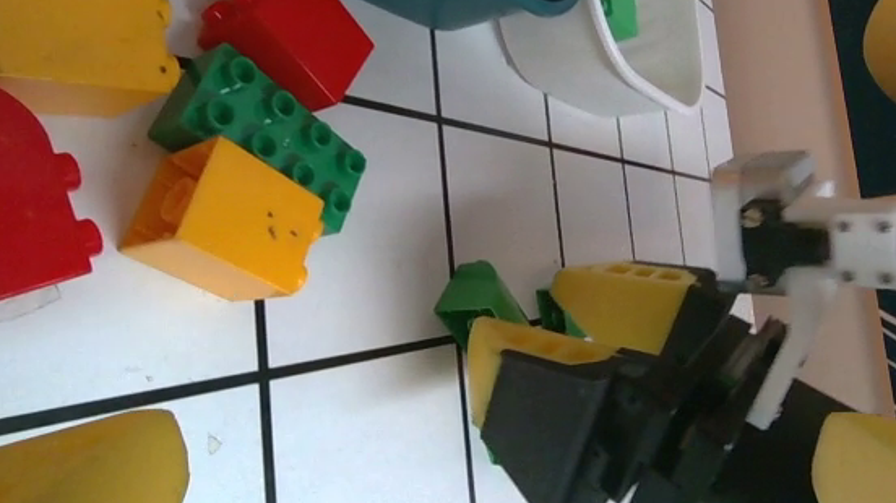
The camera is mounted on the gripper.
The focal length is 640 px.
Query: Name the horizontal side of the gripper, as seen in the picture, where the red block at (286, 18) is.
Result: left
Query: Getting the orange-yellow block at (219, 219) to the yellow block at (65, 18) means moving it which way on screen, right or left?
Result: left
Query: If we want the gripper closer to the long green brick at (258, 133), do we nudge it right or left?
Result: left
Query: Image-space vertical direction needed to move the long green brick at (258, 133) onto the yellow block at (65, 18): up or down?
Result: up
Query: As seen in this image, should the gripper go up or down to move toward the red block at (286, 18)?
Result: up
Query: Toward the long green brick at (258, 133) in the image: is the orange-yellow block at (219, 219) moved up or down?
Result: up
